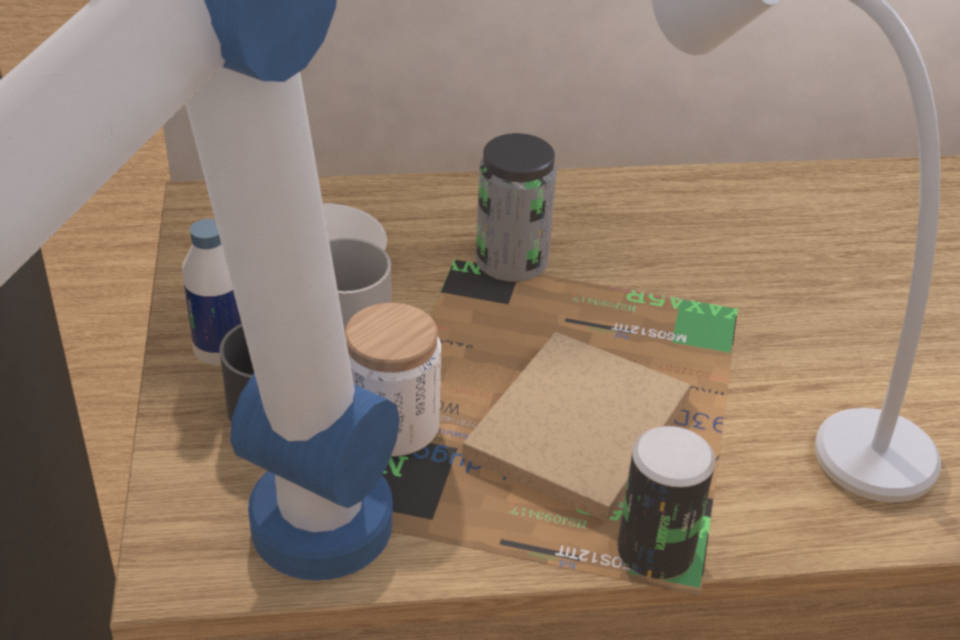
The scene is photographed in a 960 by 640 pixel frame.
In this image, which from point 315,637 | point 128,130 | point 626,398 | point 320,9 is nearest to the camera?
point 128,130

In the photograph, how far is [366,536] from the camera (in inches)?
41.24

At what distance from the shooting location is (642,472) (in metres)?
1.001

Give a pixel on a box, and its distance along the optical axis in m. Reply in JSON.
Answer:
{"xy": [575, 423], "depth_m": 1.180}

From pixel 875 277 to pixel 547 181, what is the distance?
0.392 metres

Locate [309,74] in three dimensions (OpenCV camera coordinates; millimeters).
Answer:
(-207, -299, 1553)

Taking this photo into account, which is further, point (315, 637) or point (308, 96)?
point (315, 637)

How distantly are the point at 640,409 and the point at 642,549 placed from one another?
0.604 feet

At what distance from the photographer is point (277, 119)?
76.0 centimetres

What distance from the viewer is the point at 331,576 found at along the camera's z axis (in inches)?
41.29

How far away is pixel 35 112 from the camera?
2.018ft

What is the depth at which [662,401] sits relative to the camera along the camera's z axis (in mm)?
1207

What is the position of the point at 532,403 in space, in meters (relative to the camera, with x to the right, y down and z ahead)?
(0.049, 0.078, 1.198)

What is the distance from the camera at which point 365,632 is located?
207.3 centimetres

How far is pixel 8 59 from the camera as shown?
3463 millimetres

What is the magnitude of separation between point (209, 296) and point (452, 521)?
316mm

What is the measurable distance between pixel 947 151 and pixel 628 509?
0.952m

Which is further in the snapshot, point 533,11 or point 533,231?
point 533,11
